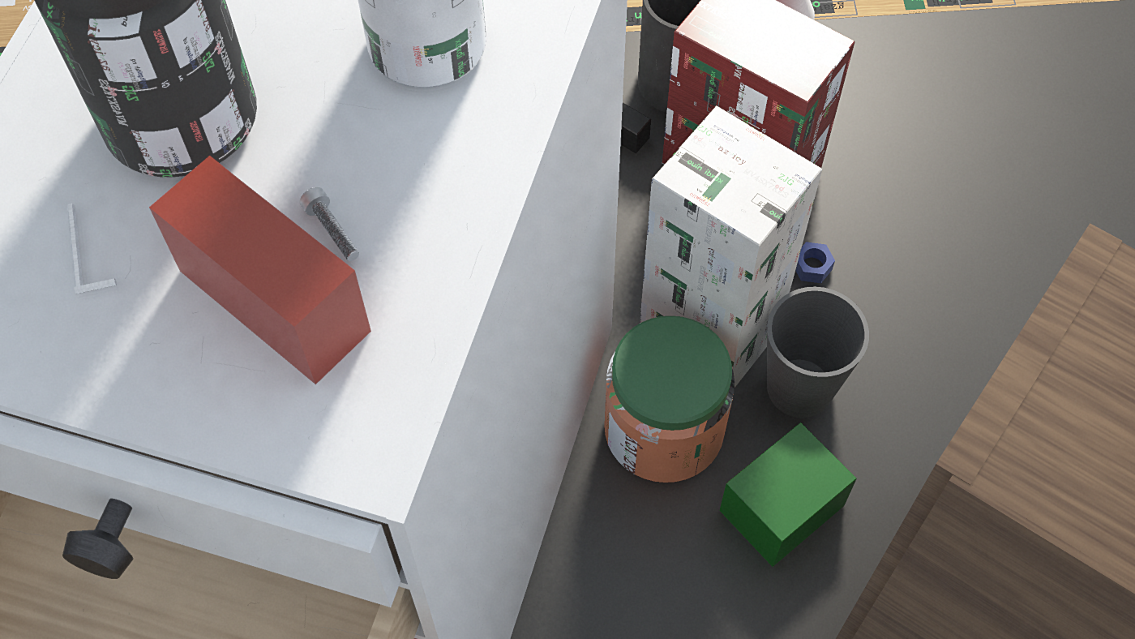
viewer distance to the bolt seen at (319, 207): 0.597 metres
distance from camera to the block seen at (786, 494): 0.931 metres
width across the block seen at (786, 494): 0.080 metres
